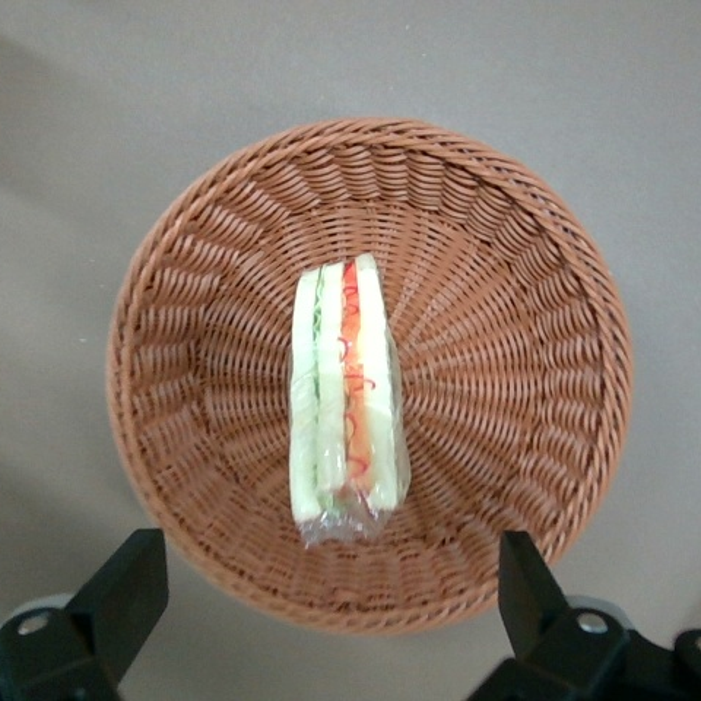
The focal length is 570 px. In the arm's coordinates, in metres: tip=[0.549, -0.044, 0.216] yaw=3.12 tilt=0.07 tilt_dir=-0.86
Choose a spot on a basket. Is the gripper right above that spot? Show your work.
Basket: pixel (522, 247)
Going straight down, the gripper lands at: (360, 449)
Gap right in the picture ≈ 0.088 m
Gap up in the picture ≈ 0.096 m
Picture right, in the arm's axes = (cos(yaw), sin(yaw)) = (cos(3.12), sin(3.12)) = (-1.000, 0.022)
Picture up, in the arm's axes = (-sin(yaw), cos(yaw)) = (-0.022, -1.000)
Move = gap right · picture right + gap up · picture up = 0.088 · (-1.000, 0.022) + 0.096 · (-0.022, -1.000) = (-0.090, -0.094) m
Target = tip + move = (0.549, -0.044) + (-0.090, -0.094) = (0.459, -0.138) m
Length of the move = √((-0.090)² + (-0.094)²) = 0.130 m
Lined up (within 0.02 m)? 0.130 ≥ 0.02, so no
